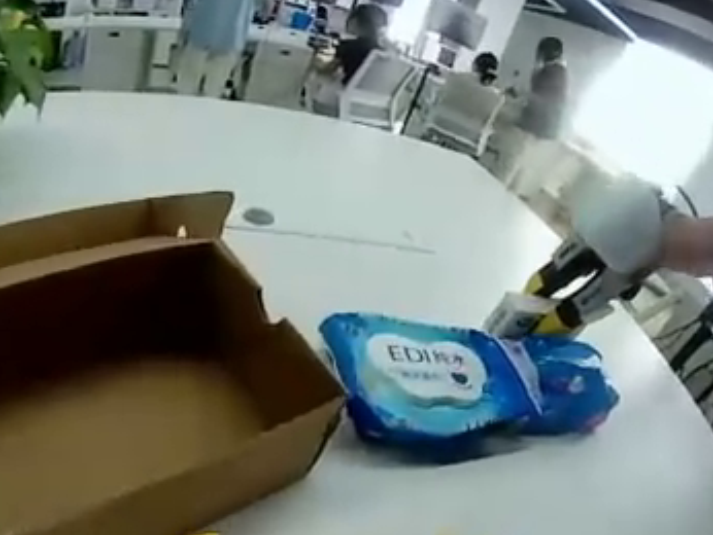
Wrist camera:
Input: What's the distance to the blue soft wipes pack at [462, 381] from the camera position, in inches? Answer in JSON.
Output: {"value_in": 13.3}
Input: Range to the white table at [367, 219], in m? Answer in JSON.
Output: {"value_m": 0.620}
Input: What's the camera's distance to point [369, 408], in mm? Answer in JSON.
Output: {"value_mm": 284}
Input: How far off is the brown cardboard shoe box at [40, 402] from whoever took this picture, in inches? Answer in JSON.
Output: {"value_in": 9.1}
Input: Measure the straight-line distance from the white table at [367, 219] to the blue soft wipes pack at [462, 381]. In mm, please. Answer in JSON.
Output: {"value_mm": 332}
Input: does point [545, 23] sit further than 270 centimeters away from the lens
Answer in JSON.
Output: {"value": true}
